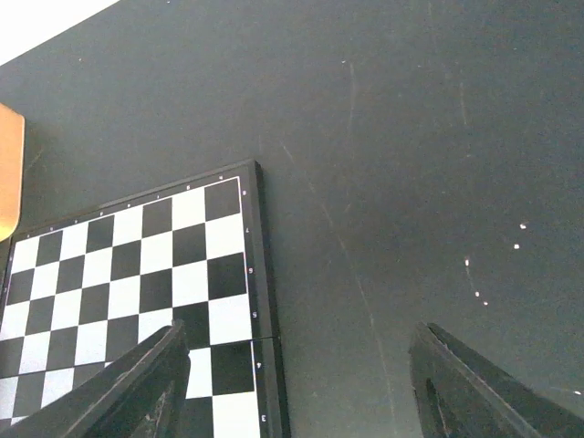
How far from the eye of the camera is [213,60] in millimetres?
371

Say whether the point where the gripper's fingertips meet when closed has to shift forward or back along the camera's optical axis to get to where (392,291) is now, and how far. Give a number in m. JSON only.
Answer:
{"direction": "forward", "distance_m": 0.142}

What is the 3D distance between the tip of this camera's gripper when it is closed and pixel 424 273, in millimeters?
164

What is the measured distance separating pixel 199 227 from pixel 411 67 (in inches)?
8.46

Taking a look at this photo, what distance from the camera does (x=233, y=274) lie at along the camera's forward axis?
0.26 metres

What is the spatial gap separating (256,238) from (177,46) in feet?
0.88

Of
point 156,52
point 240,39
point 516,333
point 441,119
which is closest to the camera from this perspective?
point 516,333

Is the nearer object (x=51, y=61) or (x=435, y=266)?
(x=435, y=266)

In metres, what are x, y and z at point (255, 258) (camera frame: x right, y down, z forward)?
(-0.024, 0.028, 0.263)

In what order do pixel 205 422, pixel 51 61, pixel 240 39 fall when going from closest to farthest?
pixel 205 422
pixel 240 39
pixel 51 61

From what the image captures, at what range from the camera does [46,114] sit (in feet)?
1.46

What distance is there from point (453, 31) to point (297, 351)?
10.94 inches

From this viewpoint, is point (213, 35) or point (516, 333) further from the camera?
point (213, 35)

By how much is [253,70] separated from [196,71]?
69 mm

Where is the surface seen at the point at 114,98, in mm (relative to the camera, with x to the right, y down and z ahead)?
(-200, -141, 409)

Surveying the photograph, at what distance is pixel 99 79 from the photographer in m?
0.43

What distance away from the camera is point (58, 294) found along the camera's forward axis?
317 millimetres

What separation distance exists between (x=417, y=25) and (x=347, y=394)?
0.967ft

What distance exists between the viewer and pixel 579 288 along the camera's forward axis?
0.667 feet

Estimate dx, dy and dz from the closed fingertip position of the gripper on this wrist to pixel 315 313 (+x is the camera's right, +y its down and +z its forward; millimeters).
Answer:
(16, 32, 154)

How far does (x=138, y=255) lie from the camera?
0.30m

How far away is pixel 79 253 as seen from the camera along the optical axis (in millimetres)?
323

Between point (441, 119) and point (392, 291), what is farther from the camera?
point (441, 119)

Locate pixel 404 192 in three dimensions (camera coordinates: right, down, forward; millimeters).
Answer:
(84, -19, 256)

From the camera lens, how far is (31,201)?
398 mm

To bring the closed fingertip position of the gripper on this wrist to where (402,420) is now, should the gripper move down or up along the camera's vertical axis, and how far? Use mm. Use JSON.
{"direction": "down", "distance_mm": 86}

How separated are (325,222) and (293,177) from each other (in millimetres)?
49
